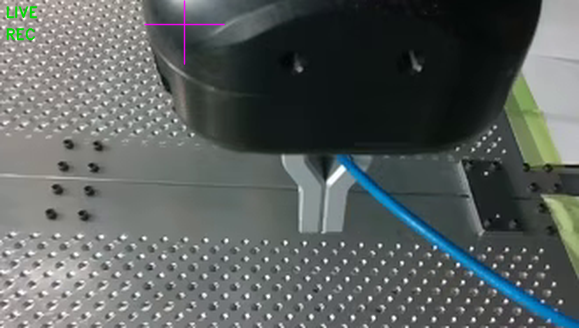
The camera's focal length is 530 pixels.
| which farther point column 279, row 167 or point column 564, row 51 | point column 564, row 51 |
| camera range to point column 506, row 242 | 58 cm |
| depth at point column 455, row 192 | 61 cm |
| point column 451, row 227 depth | 58 cm |
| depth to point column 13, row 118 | 59 cm |
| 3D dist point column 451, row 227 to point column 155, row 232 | 31 cm |
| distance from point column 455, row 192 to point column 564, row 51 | 36 cm |
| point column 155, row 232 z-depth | 52 cm |
